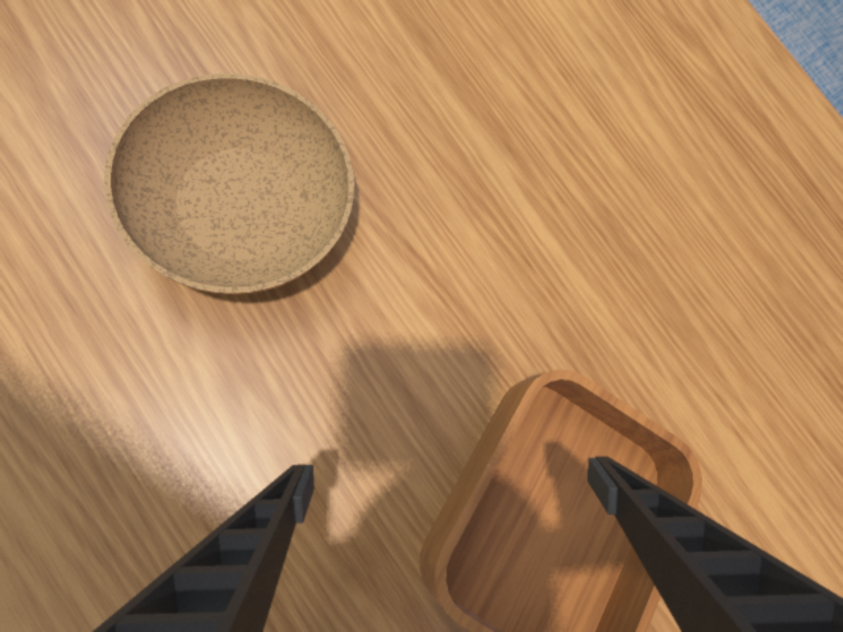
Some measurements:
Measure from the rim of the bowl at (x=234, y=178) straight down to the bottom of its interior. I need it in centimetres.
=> Around 2 cm.
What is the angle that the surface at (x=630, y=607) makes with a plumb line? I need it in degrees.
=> Around 0 degrees.
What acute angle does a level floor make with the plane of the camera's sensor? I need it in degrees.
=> Around 18 degrees.
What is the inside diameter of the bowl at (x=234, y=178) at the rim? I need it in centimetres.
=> Around 8 cm.
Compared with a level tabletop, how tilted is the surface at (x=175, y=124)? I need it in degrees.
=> Around 49 degrees.
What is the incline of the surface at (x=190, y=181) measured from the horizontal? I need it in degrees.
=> Around 1 degree.
